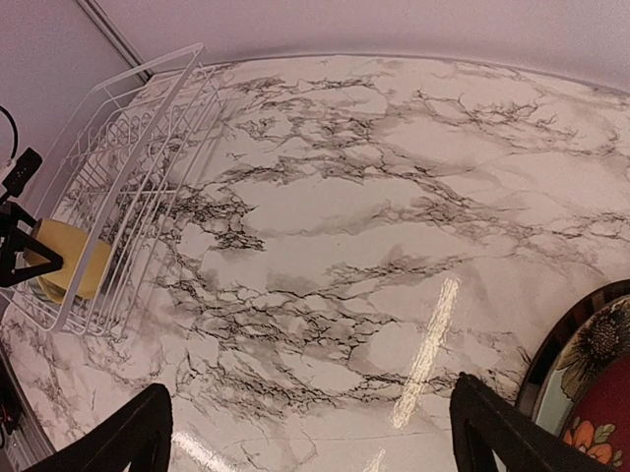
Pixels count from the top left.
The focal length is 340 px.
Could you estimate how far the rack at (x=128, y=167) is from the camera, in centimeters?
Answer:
about 32.3 centimeters
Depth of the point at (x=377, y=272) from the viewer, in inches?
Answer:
about 11.5 inches
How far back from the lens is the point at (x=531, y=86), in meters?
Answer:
about 0.323 meters
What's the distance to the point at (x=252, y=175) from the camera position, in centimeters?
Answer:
about 40.3 centimeters
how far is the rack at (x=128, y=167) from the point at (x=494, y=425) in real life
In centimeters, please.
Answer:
about 36.8 centimeters
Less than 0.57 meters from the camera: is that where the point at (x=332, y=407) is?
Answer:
yep
